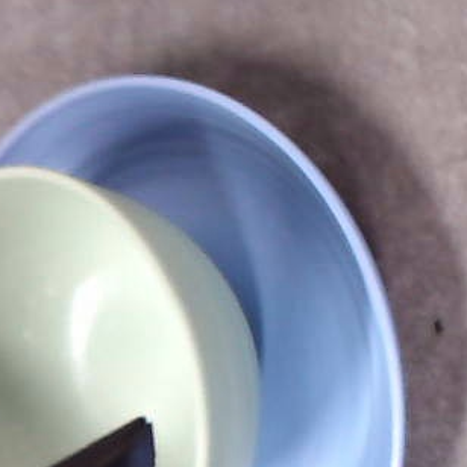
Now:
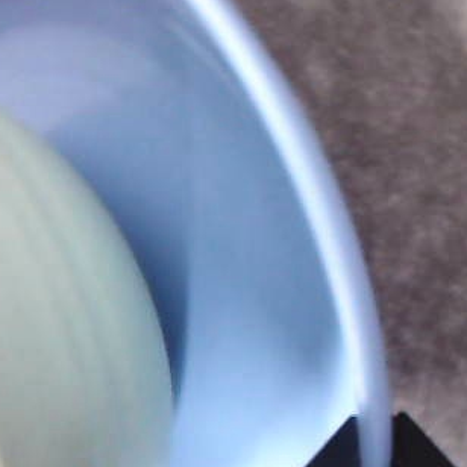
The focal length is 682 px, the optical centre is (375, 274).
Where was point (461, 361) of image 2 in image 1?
[429, 359]
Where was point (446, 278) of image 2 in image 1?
[415, 307]
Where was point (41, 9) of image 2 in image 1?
[155, 176]
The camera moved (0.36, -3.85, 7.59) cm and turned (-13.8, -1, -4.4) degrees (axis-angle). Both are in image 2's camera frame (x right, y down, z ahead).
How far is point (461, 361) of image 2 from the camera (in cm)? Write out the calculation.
Match in image 1: (429, 359)
Lens distortion: small
Corrected for the turn = (429, 359) rotated by (13.8, 1, 4.4) degrees = (441, 198)
Parallax in y = 198 - 361 = -163 px
Pixels from centre = 198 - 274 = -76 px
Depth = (focal length * move down - pixels from centre * move ahead) / parallax = (682 * (-3.85) - (-76) * 7.59) / (-163) = (-2625.7 - (-576.84)) / (-163) = -2048.86 / (-163) = 12.6 cm
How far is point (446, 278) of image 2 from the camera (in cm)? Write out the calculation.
Match in image 1: (415, 307)
Lens distortion: small
Corrected for the turn = (415, 307) rotated by (13.8, 1, 4.4) degrees = (432, 145)
Parallax in y = 145 - 278 = -133 px
Pixels from centre = 145 - 274 = -129 px
Depth = (focal length * move down - pixels from centre * move ahead) / parallax = (682 * (-3.85) - (-129) * 7.59) / (-133) = (-2625.7 - (-979.11)) / (-133) = -1646.59 / (-133) = 12.4 cm
